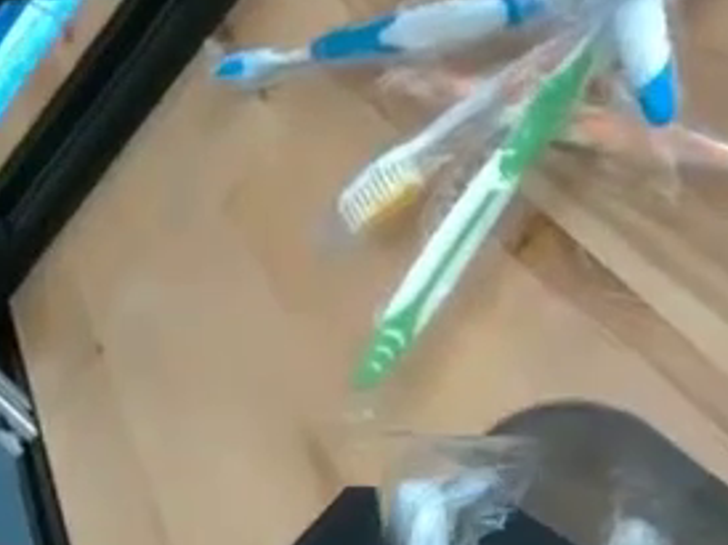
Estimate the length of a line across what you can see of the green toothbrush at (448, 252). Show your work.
Real size ~ 12.2 cm
Endpoints: (356, 386), (588, 49)
Size in pixels = sqrt((588 - 356)**2 + (386 - 49)**2) = 409 px
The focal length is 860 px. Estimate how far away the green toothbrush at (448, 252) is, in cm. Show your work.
Depth = focal length * real size / size in pixels = 860 * 12.2 / 409 = 25.7 cm
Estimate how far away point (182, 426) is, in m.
0.339
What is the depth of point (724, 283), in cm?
21.4
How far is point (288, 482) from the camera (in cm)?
28.9
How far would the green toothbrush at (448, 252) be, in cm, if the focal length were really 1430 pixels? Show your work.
Depth = focal length * real size / size in pixels = 1430 * 12.2 / 409 = 42.7 cm
